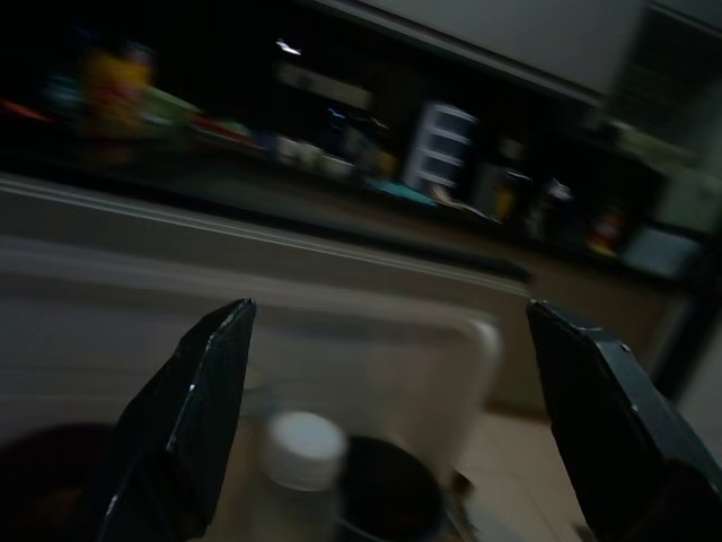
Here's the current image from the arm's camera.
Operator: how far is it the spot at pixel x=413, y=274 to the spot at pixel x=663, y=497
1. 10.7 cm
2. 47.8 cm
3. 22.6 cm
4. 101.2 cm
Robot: 3
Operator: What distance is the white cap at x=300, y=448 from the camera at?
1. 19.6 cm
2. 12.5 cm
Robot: 1
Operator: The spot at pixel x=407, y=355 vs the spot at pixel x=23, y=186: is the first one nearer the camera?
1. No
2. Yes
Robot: 1
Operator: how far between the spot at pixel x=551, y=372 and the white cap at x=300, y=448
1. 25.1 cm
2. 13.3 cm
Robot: 2
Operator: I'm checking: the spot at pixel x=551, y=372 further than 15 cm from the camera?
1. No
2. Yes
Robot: 1
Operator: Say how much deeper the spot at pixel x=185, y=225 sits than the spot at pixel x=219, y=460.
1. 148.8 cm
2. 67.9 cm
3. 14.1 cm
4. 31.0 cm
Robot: 3
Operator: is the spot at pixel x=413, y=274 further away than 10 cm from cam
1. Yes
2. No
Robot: 1
